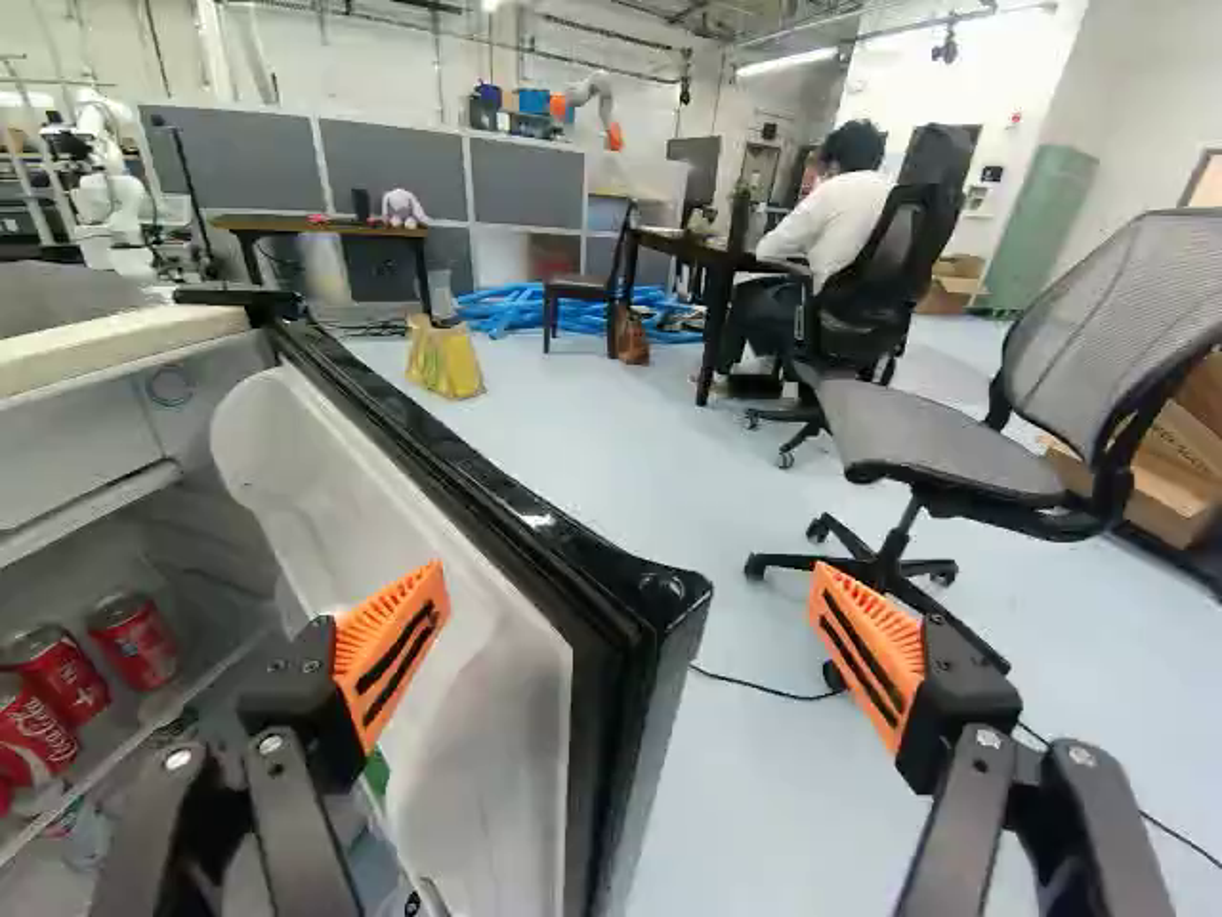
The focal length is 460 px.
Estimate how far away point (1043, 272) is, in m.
5.171
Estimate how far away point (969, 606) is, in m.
1.332
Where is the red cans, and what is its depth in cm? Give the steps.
Location: (136, 642)
Edges: (109, 599), (164, 682)
Apparent size = sqrt((164 - 109)**2 + (682 - 599)**2) = 100 px
Real size ~ 10.7 cm
Distance = focal length * real size / apparent size = 460 * 10.7 / 100 = 49.2 cm
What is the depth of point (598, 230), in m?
3.736
